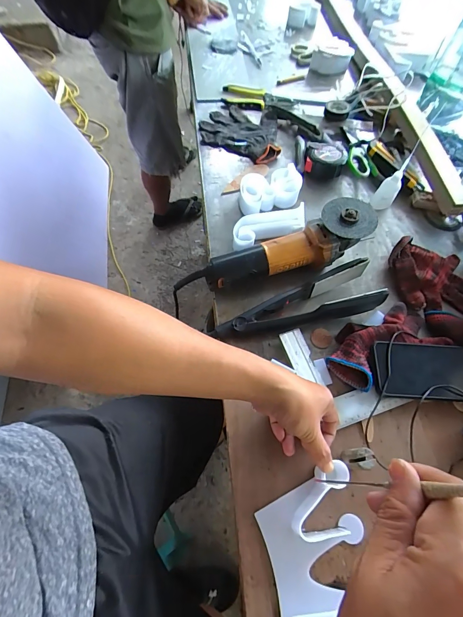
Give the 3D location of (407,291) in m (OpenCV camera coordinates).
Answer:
(0.306, -0.029, 0.570)

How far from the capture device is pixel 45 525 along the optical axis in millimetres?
318

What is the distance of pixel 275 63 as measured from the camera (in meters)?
0.921

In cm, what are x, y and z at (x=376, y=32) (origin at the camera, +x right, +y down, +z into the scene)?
(42.4, -80.7, 95.5)

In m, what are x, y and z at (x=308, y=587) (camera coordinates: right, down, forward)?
(0.087, 0.316, 0.371)

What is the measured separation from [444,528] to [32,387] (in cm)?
109.4

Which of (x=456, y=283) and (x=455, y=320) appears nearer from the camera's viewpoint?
(x=455, y=320)

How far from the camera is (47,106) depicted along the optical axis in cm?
119.9

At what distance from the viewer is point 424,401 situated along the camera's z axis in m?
0.462

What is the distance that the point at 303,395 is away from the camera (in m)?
0.352

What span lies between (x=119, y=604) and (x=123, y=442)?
0.161 m

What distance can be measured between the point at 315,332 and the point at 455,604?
0.410 meters

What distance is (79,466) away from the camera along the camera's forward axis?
384mm

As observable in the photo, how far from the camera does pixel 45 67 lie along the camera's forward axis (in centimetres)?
180.6

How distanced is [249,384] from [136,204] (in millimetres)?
1453

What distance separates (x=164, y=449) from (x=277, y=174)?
542 millimetres

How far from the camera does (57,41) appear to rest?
71.59 inches

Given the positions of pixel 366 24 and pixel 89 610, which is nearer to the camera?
pixel 89 610

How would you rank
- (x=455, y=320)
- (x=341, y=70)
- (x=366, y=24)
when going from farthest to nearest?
(x=366, y=24) > (x=341, y=70) > (x=455, y=320)

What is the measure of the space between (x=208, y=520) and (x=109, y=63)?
1324 millimetres

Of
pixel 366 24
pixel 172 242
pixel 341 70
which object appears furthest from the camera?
pixel 172 242

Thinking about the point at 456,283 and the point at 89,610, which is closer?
the point at 89,610

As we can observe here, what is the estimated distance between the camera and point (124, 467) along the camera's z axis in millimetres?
417
